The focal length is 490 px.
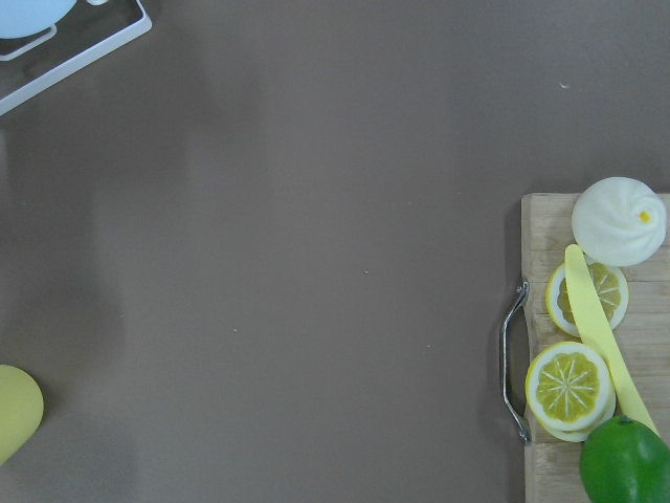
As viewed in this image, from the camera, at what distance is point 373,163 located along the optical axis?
35.1cm

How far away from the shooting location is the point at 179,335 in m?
0.34

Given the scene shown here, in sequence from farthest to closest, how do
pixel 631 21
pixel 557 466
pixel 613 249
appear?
pixel 631 21, pixel 557 466, pixel 613 249

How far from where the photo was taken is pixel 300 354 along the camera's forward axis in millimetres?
345

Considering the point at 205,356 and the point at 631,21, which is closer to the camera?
the point at 205,356

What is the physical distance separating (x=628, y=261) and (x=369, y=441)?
21.3cm

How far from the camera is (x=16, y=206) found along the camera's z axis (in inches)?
13.26

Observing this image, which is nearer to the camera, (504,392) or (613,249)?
(613,249)

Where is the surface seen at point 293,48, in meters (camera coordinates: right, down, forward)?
(-0.030, -0.148, 0.350)

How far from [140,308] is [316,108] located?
0.617 feet

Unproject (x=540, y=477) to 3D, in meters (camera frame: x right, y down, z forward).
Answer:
(0.142, 0.155, 0.337)

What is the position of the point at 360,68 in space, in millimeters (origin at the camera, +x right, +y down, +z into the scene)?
(18, -134, 352)

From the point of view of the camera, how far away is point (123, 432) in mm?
337

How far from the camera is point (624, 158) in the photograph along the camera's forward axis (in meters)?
0.36

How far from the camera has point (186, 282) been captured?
34.2 centimetres

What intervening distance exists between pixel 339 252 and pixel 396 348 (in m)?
0.08

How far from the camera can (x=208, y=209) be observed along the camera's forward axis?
34.4 cm

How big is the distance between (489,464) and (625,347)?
12.8 cm

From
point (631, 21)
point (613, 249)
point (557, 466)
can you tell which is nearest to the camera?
point (613, 249)

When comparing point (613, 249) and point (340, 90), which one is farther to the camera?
point (340, 90)

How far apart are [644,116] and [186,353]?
1.238 feet

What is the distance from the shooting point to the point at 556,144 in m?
0.36

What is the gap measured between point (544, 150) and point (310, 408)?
25.3 centimetres
